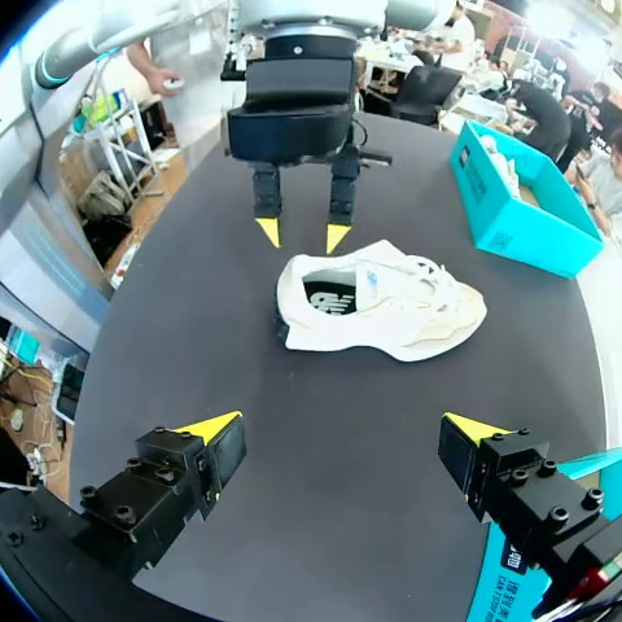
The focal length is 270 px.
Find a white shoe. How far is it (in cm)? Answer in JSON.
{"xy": [390, 301], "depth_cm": 28.0}
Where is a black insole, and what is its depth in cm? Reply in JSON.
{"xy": [334, 298], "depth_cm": 34.4}
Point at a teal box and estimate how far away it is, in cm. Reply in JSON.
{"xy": [553, 236], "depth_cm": 39.6}
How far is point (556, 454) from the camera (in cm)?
31.0
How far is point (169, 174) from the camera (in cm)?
163.7
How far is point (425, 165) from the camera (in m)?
0.60
